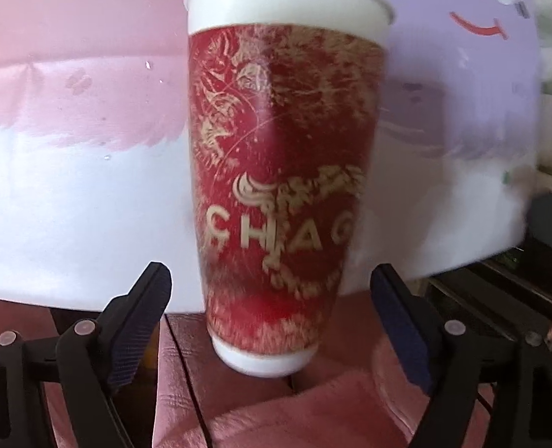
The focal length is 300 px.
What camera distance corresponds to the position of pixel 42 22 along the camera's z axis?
0.105m

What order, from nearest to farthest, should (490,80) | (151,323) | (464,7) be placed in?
(151,323) < (464,7) < (490,80)

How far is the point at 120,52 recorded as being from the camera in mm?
128

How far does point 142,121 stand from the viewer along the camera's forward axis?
0.475ft

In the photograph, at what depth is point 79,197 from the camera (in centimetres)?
14.8

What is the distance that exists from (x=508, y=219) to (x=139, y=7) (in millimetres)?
376

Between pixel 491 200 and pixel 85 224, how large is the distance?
13.07 inches

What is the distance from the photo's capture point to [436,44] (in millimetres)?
173

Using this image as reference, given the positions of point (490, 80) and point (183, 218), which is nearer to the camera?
point (183, 218)

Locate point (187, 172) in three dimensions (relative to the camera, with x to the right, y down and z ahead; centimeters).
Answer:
(-4.9, -2.8, 16.1)

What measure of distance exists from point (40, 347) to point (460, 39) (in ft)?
1.006

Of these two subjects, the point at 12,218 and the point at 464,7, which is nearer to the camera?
the point at 12,218

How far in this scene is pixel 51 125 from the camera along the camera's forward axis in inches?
5.12

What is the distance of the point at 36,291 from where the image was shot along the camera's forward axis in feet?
0.521

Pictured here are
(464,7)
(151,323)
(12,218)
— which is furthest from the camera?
(464,7)

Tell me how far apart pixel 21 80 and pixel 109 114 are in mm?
66

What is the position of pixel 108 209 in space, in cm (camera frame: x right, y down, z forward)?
(-9.6, -0.6, 15.6)

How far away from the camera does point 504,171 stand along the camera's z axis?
0.235 meters

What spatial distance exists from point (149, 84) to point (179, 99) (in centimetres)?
1.9

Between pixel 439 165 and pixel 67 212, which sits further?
pixel 439 165

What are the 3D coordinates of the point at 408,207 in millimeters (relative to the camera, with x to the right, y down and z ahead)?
(98, -10, 210)

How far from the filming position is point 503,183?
239 mm

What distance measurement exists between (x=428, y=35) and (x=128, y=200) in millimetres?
231
